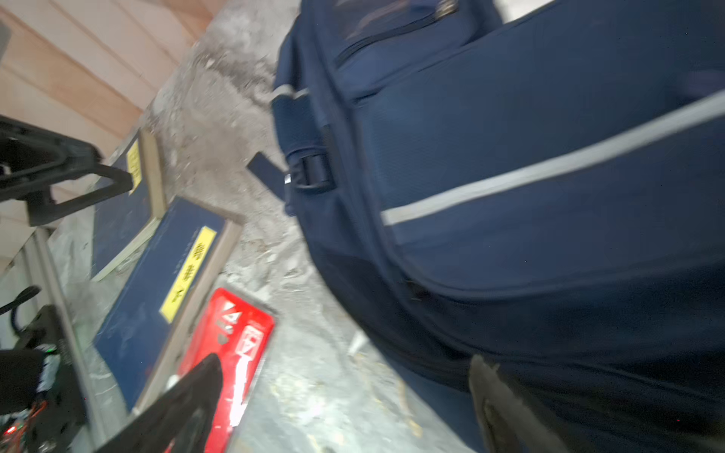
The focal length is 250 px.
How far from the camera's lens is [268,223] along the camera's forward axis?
0.262 meters

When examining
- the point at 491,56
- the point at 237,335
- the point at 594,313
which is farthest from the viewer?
the point at 237,335

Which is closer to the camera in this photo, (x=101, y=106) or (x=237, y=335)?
(x=237, y=335)

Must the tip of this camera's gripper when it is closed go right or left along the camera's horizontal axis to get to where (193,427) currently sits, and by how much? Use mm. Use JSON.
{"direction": "left", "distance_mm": 46}

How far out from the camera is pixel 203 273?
0.254 meters

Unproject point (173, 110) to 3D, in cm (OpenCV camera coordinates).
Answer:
(-28.7, -17.5, 42.5)

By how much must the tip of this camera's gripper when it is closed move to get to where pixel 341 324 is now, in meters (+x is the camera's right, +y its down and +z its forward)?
(-0.002, 0.025, 0.103)

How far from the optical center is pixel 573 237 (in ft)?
0.375

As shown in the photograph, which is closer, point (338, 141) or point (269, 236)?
point (338, 141)

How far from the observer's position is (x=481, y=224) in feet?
0.432

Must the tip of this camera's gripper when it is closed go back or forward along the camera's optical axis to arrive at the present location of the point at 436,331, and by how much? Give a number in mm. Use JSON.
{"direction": "forward", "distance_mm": 41}

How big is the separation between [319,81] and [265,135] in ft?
0.376

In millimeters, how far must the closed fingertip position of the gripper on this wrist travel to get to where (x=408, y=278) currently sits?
67

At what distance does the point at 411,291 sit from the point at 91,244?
48.5 centimetres

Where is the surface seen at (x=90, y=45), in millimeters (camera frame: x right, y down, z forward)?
(-442, -287, 439)

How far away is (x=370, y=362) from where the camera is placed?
0.181 meters

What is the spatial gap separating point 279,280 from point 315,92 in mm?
162

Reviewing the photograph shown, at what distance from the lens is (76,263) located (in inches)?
14.96

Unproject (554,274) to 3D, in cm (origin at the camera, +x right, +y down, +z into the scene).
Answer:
(9.3, 2.2, 11.2)

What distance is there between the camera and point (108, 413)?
0.845 feet

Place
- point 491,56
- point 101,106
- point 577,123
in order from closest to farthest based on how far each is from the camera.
point 577,123, point 491,56, point 101,106

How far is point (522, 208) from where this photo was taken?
12.7cm

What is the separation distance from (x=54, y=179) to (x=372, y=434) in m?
0.242

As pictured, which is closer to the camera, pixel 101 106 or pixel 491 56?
pixel 491 56

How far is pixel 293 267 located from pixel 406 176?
0.426ft

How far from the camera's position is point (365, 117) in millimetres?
188

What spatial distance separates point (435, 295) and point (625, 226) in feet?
0.277
